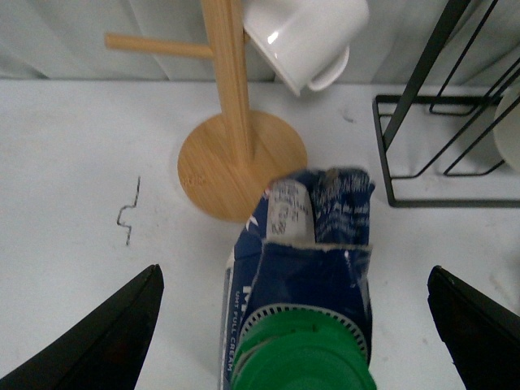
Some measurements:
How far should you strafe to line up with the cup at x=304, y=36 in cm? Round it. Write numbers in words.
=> two centimetres to the right
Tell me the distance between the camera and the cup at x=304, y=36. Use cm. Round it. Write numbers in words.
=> nineteen centimetres
